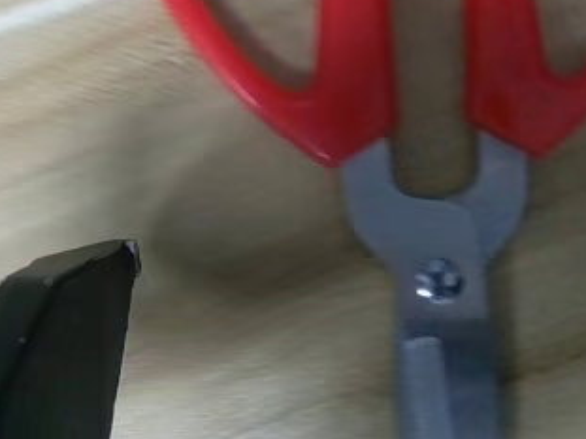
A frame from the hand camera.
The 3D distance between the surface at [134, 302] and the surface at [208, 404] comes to 1.9 cm.
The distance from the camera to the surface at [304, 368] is 11.1 cm.
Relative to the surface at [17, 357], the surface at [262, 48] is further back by 4.3 cm.
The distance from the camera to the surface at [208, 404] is 11.3 cm.
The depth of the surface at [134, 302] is 11.5 cm.
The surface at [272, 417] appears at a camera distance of 11.2 cm.
